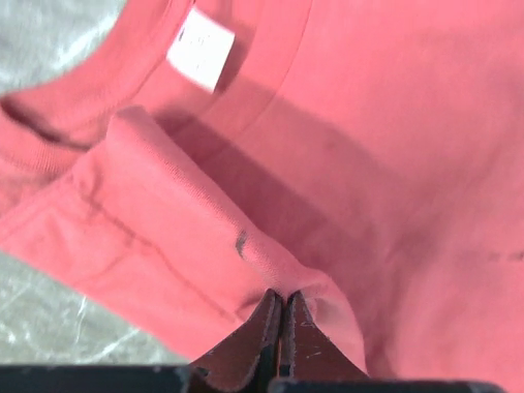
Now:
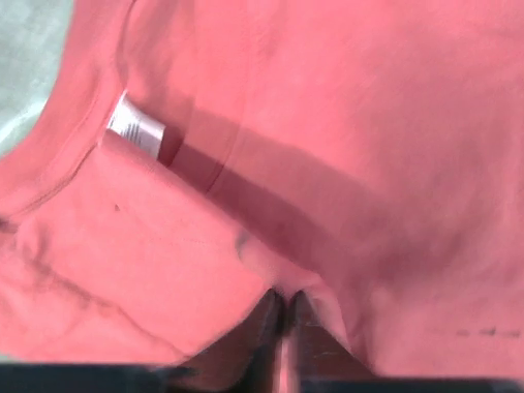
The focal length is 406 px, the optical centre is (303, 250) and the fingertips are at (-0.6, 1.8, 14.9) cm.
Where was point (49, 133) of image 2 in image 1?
[118, 46]
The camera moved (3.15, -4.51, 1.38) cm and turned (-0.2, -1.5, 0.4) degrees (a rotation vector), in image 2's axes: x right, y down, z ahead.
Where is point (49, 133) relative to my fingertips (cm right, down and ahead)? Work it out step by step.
In image 1: (118, 46)
Lens distortion: small
Without the rotation = (118, 46) rotated by (0.2, 1.5, -0.4) degrees = (129, 48)
Disparity in y = 48 - 133 = -85 px
Pixels from centre = 48 - 250 = -202 px
Depth = (focal length × move down - pixels from centre × move ahead) / disparity = (406 × (-4.51) - (-202) × 1.38) / (-85) = (-1831.06 - (-278.76)) / (-85) = -1552.3 / (-85) = 18.3 cm
Right of the camera ≈ -11.7 cm
Down from the camera ≈ -5.3 cm
Offset = (right, down, depth) - fingertips = (-11.7, -5.3, 18.3) - (-0.6, 1.8, 14.9) = (-11.1, -7.1, 3.4) cm
Would closing now pinch that exact spot? no
